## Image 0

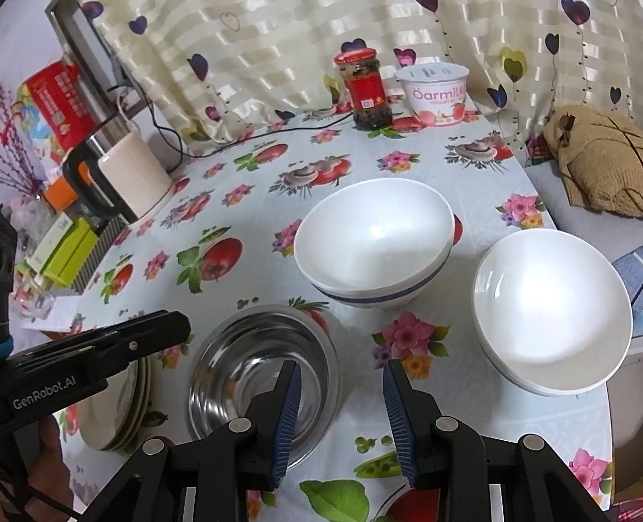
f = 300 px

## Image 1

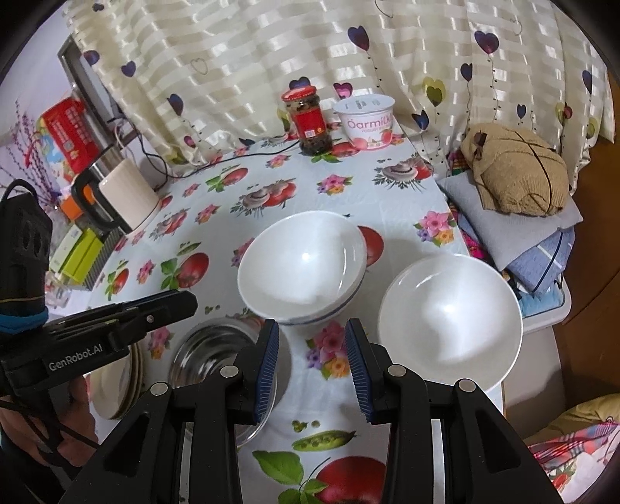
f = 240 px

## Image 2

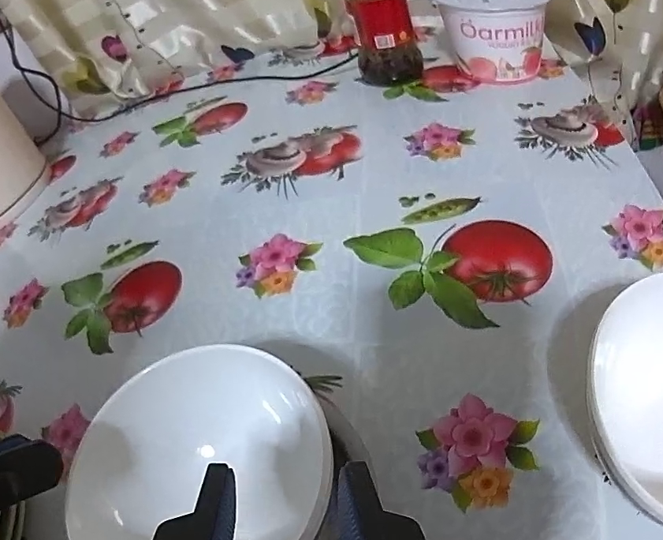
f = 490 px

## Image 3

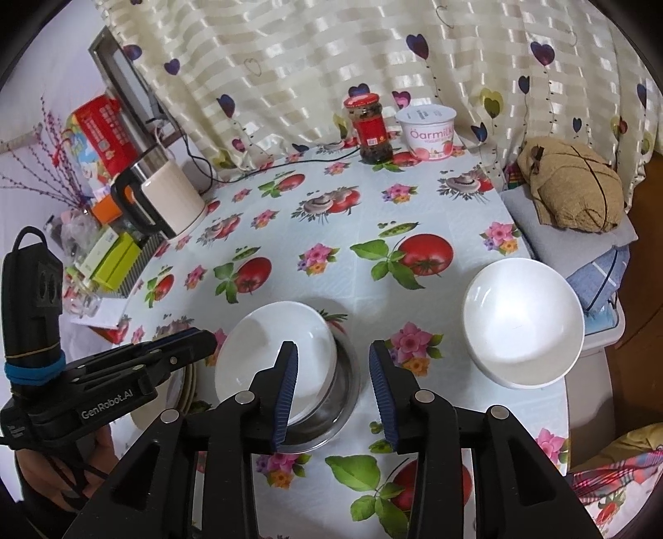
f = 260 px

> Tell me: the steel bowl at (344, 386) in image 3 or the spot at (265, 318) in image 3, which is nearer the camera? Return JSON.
{"estimate": "steel bowl at (344, 386) in image 3"}
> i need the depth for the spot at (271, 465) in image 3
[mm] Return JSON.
{"estimate_mm": 200}
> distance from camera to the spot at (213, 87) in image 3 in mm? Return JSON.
{"estimate_mm": 412}
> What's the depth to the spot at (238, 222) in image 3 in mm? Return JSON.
{"estimate_mm": 489}
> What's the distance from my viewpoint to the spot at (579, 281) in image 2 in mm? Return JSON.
{"estimate_mm": 258}
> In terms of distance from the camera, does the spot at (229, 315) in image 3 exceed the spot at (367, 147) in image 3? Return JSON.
{"estimate": false}
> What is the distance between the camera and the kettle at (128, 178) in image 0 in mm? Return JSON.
{"estimate_mm": 487}
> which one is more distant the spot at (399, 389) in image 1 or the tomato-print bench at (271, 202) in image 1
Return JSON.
{"estimate": "tomato-print bench at (271, 202) in image 1"}
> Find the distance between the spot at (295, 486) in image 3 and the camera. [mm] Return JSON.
{"estimate_mm": 182}
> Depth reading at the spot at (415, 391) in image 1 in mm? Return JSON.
{"estimate_mm": 64}
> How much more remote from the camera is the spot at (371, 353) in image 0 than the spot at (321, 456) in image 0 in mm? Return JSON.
{"estimate_mm": 39}
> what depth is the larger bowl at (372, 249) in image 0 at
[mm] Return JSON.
{"estimate_mm": 236}
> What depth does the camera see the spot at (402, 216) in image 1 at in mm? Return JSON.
{"estimate_mm": 283}
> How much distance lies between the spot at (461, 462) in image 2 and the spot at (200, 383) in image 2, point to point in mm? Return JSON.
{"estimate_mm": 123}
